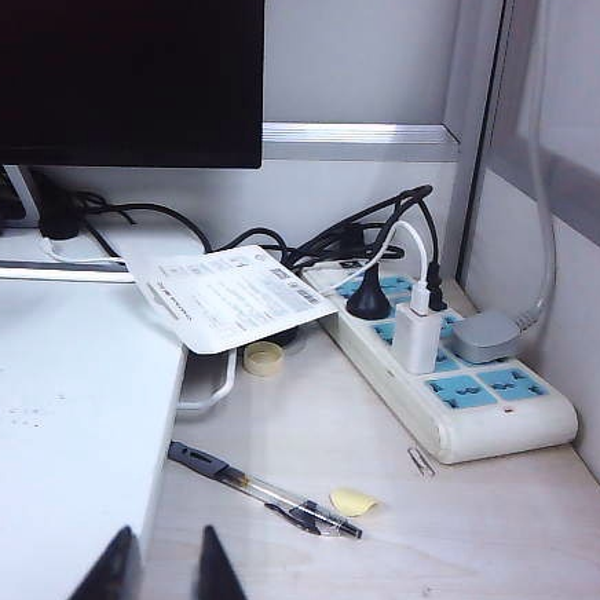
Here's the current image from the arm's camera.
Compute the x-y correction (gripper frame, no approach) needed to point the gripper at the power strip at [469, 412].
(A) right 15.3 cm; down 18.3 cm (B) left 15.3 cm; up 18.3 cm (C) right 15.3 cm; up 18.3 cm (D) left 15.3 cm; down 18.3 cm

A

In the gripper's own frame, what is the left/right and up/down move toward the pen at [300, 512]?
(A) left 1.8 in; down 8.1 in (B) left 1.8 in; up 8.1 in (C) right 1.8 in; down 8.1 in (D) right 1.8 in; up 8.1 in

C

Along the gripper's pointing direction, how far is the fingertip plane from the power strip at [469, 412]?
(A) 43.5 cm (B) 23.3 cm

B

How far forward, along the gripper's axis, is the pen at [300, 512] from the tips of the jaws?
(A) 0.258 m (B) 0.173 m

B

